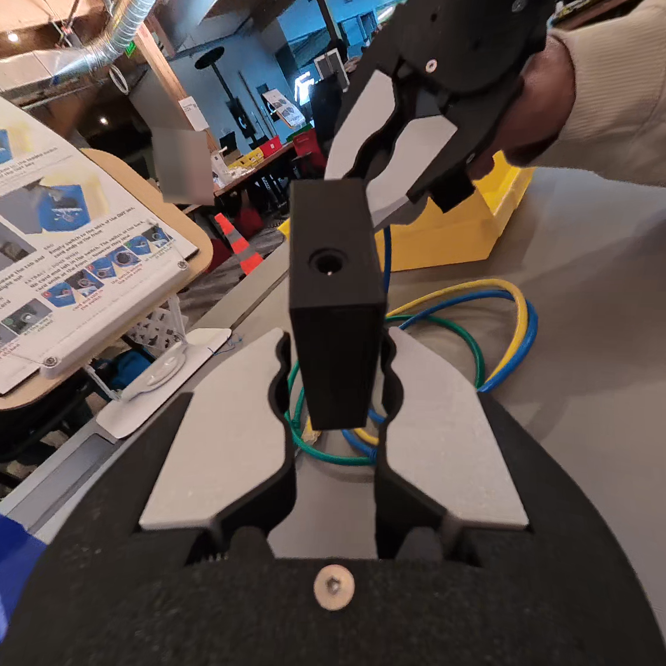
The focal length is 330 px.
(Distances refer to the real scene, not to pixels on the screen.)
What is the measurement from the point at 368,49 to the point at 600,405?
25.0 centimetres

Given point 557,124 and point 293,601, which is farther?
point 557,124

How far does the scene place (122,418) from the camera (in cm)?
49.4

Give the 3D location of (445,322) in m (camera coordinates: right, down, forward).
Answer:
(0.103, -0.008, 0.305)

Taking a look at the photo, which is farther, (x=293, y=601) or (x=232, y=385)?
(x=232, y=385)

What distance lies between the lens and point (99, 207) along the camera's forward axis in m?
0.473

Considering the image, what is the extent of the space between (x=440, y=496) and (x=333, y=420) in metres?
0.076

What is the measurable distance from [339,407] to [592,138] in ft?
0.839

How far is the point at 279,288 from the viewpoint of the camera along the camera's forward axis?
0.622m

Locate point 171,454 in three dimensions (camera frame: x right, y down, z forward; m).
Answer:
(-0.036, 0.028, 0.073)

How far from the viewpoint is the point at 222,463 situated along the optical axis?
0.232ft

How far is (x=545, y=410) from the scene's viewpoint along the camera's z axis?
20.4 cm

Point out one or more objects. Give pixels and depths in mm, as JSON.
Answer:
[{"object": "instruction board", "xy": [51, 260], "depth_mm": 419}]

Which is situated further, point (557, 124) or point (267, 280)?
point (267, 280)

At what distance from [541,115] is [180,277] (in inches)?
16.82

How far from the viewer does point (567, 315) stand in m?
0.255

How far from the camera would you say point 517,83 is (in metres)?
0.171

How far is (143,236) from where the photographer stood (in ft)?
1.579
